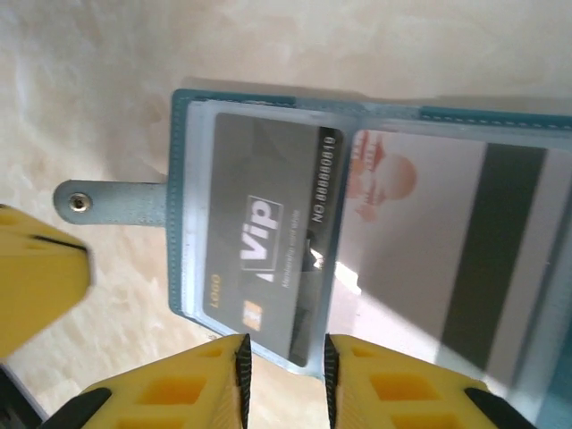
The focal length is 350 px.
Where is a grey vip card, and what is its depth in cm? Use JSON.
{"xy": [277, 169], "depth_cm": 12.1}
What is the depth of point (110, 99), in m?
0.179
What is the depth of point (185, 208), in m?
0.150
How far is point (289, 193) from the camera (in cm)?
12.0
